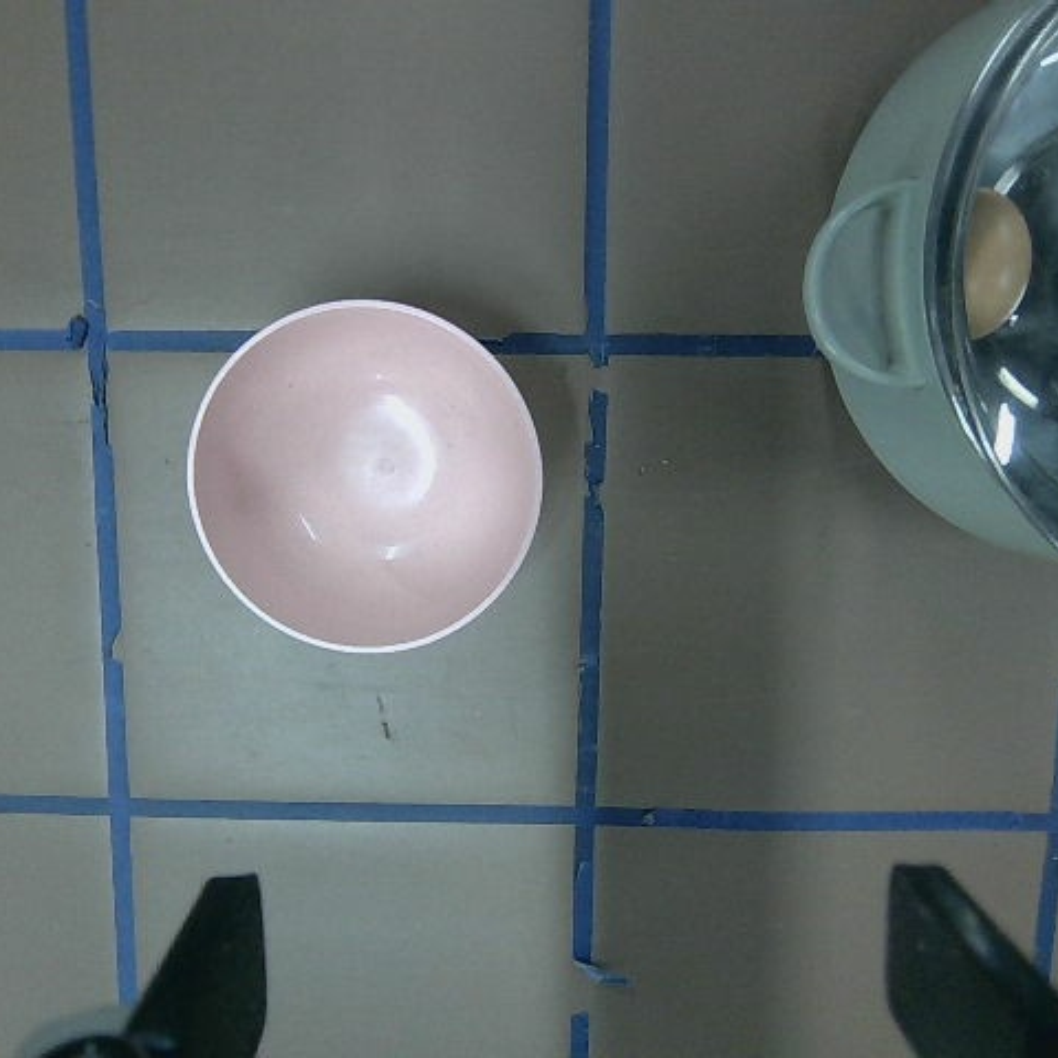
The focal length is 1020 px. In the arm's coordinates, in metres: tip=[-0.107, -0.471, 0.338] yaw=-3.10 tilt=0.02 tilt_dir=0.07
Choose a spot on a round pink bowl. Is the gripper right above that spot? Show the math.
Round pink bowl: at (366, 457)
Where the gripper would land: (531, 570)
Error right in the image ~ -0.078 m
Error up in the image ~ 0.057 m
Image right, in the arm's axes = (cos(yaw), sin(yaw)) = (cos(-3.10), sin(-3.10)) = (-0.999, -0.042)
Image up, in the arm's axes = (-sin(yaw), cos(yaw)) = (0.042, -0.999)
Move = error right * image right + error up * image up = -0.078 * (-0.999, -0.042) + 0.057 * (0.042, -0.999) = (0.080, -0.054) m
Target = tip + move = (-0.107, -0.471) + (0.080, -0.054) = (-0.027, -0.525) m
Distance to move = sqrt(0.080**2 + (-0.054)**2) = 0.097 m
Lined up (within 0.02 m)? 0.097 >= 0.02, so no
